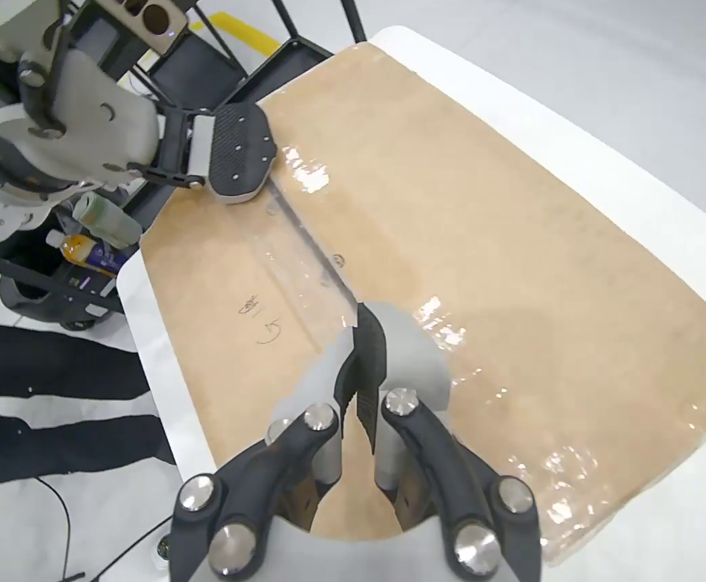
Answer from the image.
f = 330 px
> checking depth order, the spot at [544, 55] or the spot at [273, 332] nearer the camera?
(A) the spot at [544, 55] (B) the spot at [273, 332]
(B)
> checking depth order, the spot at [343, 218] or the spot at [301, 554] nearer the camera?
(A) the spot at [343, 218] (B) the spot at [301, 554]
(B)
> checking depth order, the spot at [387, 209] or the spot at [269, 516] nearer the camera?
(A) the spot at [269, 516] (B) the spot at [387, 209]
(A)
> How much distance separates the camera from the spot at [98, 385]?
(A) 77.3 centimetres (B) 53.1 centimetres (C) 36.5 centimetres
(A)
